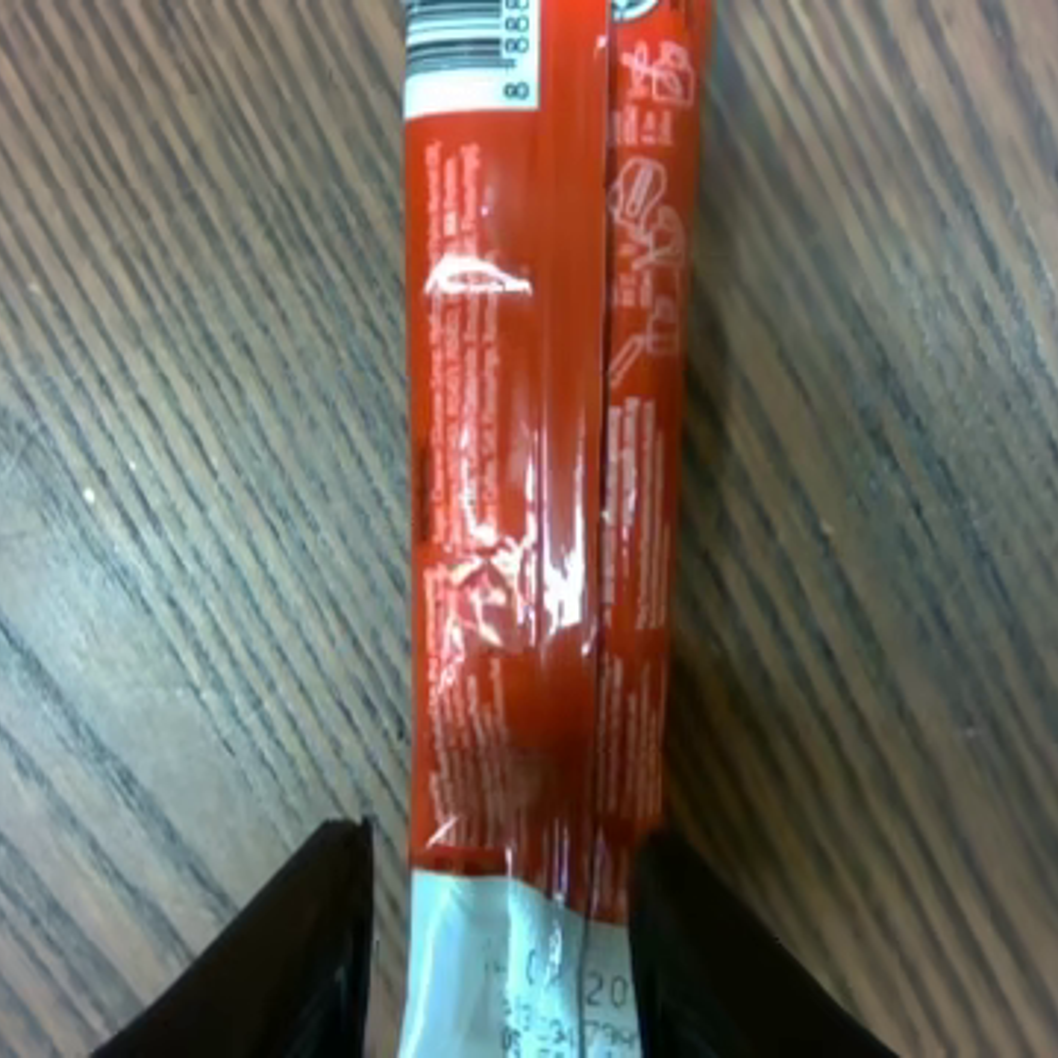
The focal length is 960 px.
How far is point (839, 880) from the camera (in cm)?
11.1
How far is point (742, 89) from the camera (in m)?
0.098
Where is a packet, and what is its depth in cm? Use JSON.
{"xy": [553, 83], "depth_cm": 8.7}
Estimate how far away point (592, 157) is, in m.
0.088
